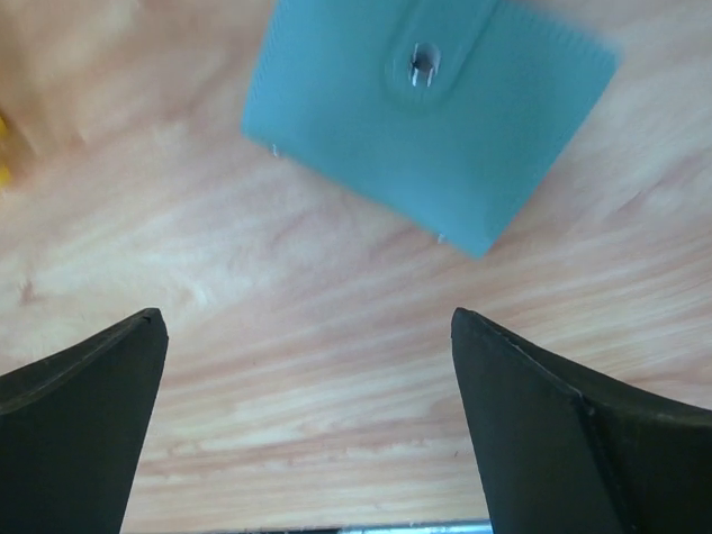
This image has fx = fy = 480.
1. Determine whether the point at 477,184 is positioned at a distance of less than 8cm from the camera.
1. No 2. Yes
1. No
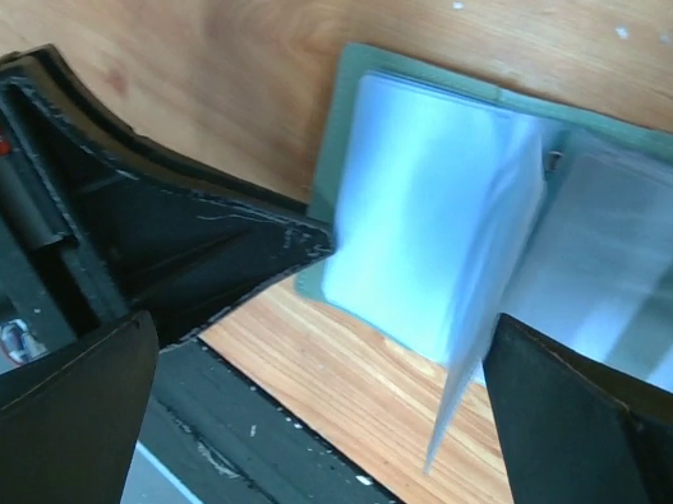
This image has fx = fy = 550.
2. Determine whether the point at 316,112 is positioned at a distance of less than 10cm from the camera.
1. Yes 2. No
2. No
